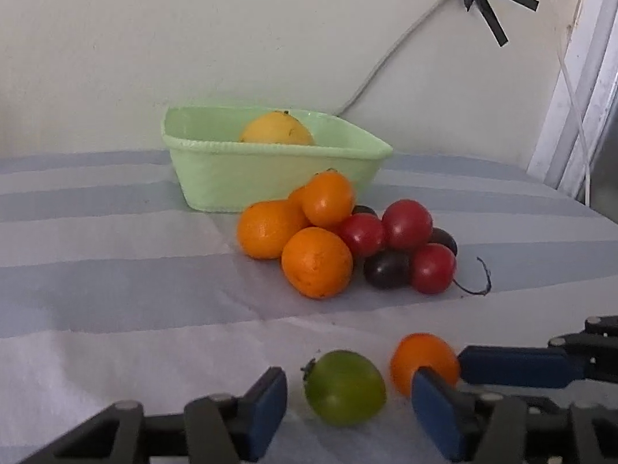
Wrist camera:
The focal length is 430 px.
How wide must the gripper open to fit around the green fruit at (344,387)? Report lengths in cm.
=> 2.8 cm
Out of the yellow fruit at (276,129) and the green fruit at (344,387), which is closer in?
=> the green fruit
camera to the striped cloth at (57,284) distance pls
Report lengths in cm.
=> 18.0 cm
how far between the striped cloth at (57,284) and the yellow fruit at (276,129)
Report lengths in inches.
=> 7.6 in
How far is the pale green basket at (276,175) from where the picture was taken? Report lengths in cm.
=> 27.0 cm
